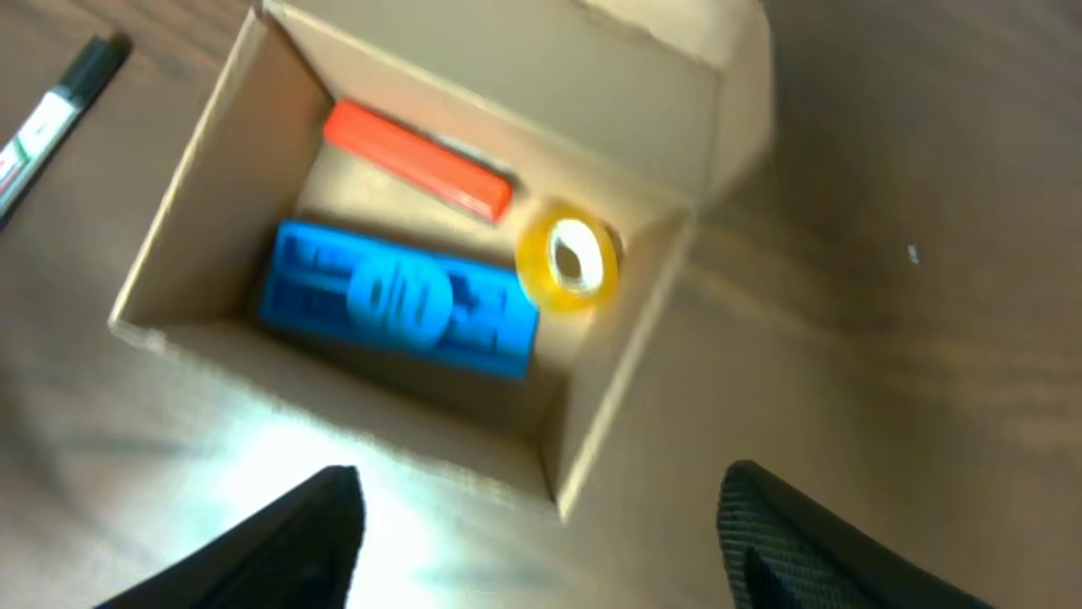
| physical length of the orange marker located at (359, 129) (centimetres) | 10.2 |
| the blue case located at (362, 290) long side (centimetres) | 14.3 |
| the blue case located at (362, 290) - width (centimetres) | 5.2 |
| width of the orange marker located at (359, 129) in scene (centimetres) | 2.2 |
